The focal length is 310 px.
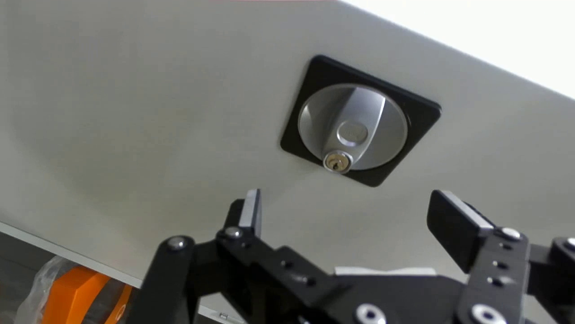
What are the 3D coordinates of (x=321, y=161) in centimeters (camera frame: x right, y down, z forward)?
(3.2, 0.0, 25.7)

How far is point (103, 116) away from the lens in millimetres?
294

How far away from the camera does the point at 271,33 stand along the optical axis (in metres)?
0.199

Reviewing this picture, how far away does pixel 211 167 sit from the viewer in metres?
0.305

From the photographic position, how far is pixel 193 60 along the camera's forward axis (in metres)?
0.226

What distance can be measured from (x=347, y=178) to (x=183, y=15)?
0.177 meters

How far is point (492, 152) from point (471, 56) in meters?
0.076

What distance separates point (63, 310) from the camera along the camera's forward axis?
62.3 centimetres

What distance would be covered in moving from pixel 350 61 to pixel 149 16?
14.1 cm

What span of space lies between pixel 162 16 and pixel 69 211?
1.295ft

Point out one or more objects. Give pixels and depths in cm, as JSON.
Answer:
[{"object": "open cabinet door", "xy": [157, 113], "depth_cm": 27.3}, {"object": "handle", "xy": [355, 128], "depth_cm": 21.7}]

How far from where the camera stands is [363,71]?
0.658 feet

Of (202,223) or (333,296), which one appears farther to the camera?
(202,223)

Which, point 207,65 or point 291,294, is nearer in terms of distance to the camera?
point 291,294

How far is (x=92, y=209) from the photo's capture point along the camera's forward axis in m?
0.443

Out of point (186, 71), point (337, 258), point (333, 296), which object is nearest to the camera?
point (333, 296)

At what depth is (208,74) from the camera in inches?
9.10

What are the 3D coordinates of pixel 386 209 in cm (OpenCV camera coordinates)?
(9.4, 4.3, 28.1)
